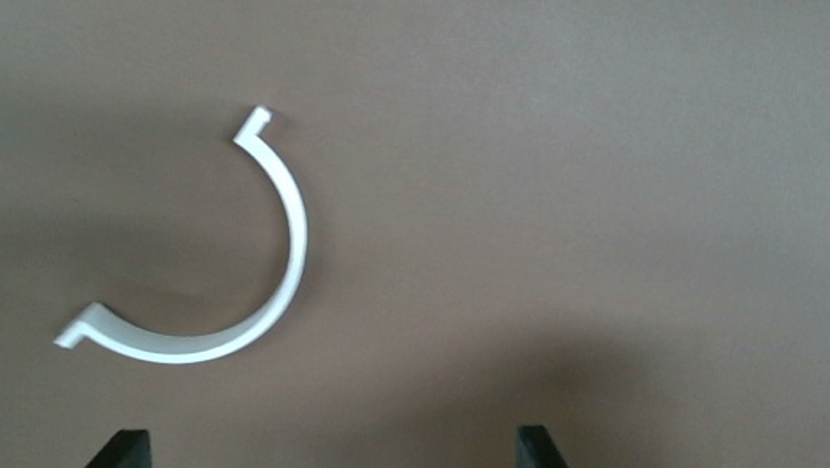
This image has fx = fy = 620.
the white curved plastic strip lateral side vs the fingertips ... Left
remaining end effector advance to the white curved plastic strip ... 22.0 cm
